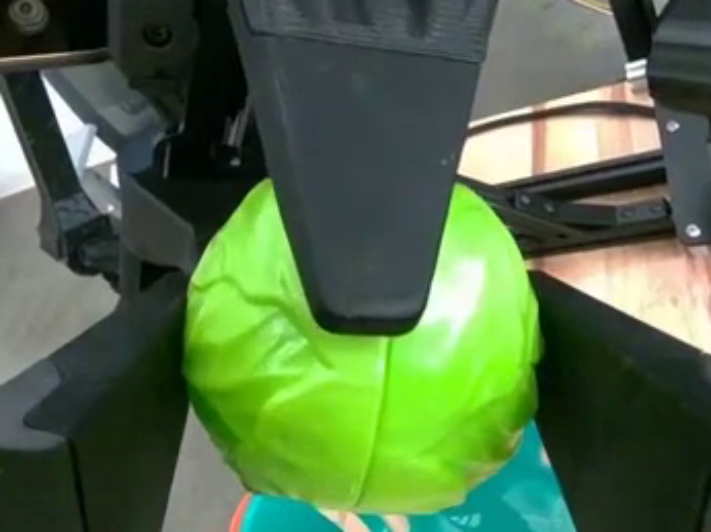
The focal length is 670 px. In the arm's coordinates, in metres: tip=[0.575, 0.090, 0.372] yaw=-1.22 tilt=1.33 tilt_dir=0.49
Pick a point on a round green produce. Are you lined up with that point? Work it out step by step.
Round green produce: pixel (360, 424)
Where the gripper would land if lowered vertically: (361, 301)
Offset right in the image ~ 0.002 m
Offset up in the image ~ -0.027 m
Image right, in the arm's axes = (cos(yaw), sin(yaw)) = (cos(-1.22), sin(-1.22)) = (0.344, -0.939)
Image up, in the arm's axes = (-sin(yaw), cos(yaw)) = (0.939, 0.344)
Move = offset right * image right + offset up * image up = 0.002 * (0.344, -0.939) + (-0.027) * (0.939, 0.344) = (-0.025, -0.011) m
New position = tip + move = (0.575, 0.090) + (-0.025, -0.011) = (0.550, 0.079) m
Length of the move = sqrt((-0.025)**2 + (-0.011)**2) = 0.027 m
Lined up (within 0.02 m)? 0.027 >= 0.02, so no
